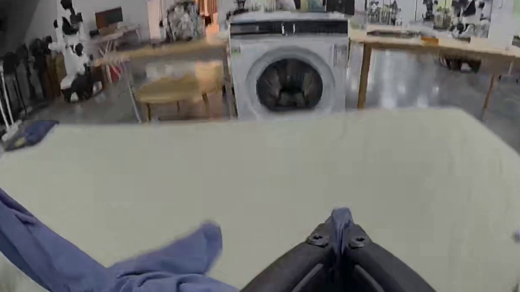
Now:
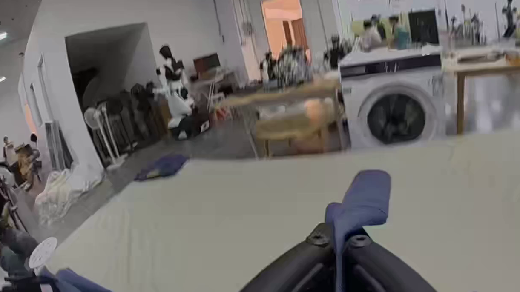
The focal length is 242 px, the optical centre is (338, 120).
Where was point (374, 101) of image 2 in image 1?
[267, 65]
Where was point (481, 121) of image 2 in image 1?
[385, 100]
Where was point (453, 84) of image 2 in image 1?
[359, 56]
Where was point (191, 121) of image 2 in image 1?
[83, 81]
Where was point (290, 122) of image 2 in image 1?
[176, 84]
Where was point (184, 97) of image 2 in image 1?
[78, 54]
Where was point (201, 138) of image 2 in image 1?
[93, 101]
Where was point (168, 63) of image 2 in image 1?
[67, 14]
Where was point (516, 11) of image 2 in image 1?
[437, 4]
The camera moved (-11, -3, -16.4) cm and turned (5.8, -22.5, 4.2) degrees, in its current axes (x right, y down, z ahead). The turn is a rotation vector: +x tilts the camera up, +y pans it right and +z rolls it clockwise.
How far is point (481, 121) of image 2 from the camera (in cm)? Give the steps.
Same point in image 1: (385, 100)
Lens distortion: too large to triangulate
Depth by eye ≈ 228.4 cm
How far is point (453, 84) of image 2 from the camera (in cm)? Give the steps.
Same point in image 1: (359, 56)
Lens distortion: too large to triangulate
Depth by eye ≈ 136.3 cm
